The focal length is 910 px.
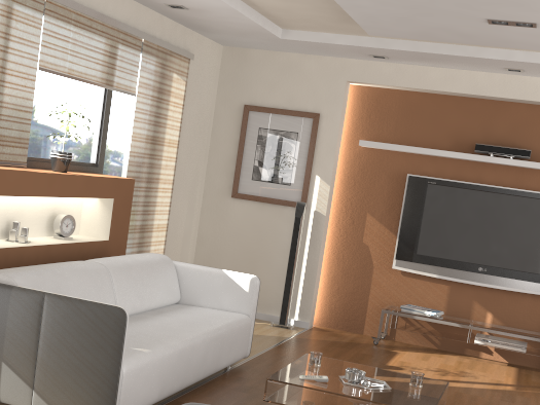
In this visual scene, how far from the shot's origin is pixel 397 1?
5.59 m

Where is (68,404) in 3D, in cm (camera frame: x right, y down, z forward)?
(-100, 100, 445)

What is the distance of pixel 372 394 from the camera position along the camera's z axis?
193 inches

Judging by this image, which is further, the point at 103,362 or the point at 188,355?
the point at 188,355

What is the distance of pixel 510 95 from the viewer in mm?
8040

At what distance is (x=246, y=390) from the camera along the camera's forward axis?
228 inches

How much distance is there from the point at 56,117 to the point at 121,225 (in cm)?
99

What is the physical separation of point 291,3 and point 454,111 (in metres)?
2.45

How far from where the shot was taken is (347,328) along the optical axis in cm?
868

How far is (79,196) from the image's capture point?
6247mm

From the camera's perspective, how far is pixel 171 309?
246 inches

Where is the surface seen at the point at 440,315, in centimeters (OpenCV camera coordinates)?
(154, 102, 823)

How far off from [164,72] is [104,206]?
4.46 feet

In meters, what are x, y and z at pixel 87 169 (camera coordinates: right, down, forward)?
(-1.39, -0.25, 6.96)

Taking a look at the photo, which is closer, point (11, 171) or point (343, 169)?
point (11, 171)

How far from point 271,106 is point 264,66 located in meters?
0.38

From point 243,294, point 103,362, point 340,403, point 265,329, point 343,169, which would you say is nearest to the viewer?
point 103,362

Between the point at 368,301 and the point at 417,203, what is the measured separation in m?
1.04

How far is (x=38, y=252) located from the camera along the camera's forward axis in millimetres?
5815

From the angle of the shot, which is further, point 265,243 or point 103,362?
point 265,243

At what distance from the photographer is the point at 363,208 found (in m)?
8.64

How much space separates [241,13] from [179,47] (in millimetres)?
1135

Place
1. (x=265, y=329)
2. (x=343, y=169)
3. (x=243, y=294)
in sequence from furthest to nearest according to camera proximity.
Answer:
(x=343, y=169) > (x=265, y=329) > (x=243, y=294)
